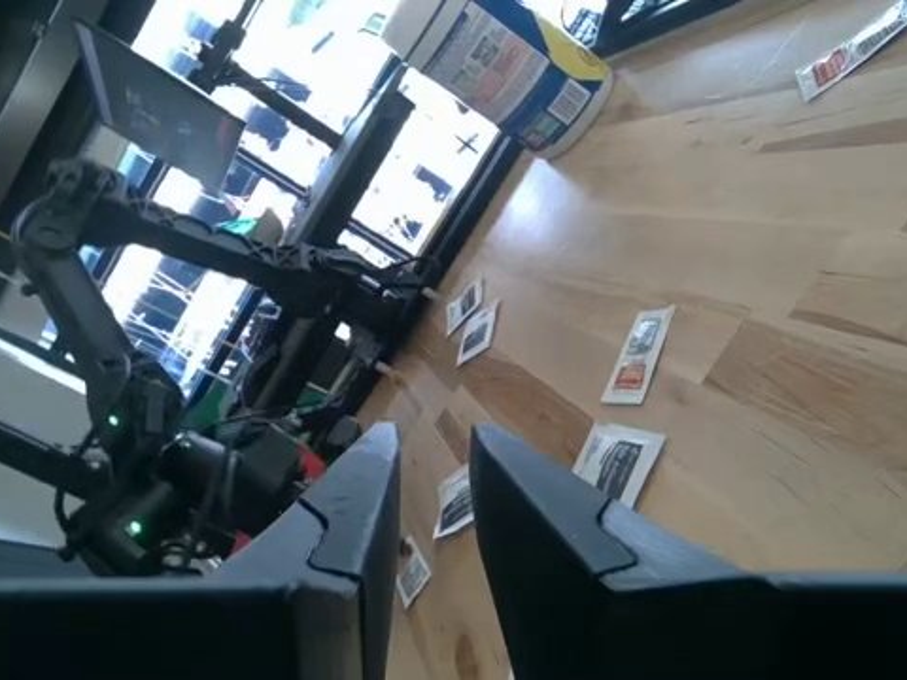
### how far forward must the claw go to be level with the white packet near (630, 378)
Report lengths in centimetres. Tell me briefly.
The white packet near (630, 378): 22 cm.

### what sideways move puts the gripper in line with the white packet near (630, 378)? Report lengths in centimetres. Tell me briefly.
Estimate: 13 cm to the right.

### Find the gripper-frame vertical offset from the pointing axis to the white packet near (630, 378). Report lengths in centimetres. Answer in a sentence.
Move 8 cm down.

